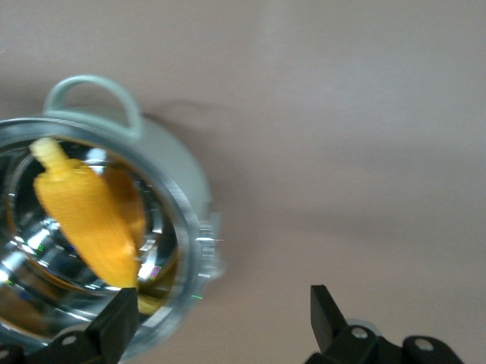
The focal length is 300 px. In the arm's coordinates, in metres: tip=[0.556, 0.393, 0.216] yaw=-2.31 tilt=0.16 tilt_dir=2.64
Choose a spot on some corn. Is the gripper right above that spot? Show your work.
Corn: pixel (73, 195)
Where the gripper would land: (227, 183)
Gap right in the image ≈ -0.139 m
Gap up in the image ≈ 0.022 m (as if seen from straight overhead; perspective puts the point's pixel below the landing spot)
Image right, in the arm's axes = (cos(yaw), sin(yaw)) = (cos(-2.31), sin(-2.31)) = (-0.674, -0.739)
Image up, in the arm's axes = (-sin(yaw), cos(yaw)) = (0.739, -0.674)
Move = gap right × image right + gap up × image up = -0.139 × (-0.674, -0.739) + 0.022 × (0.739, -0.674) = (0.110, 0.088) m
Target = tip + move = (0.556, 0.393) + (0.110, 0.088) = (0.666, 0.481) m
Distance to move = √(0.110² + 0.088²) = 0.141 m
Lined up (within 0.02 m)? 0.141 ≥ 0.02, so no
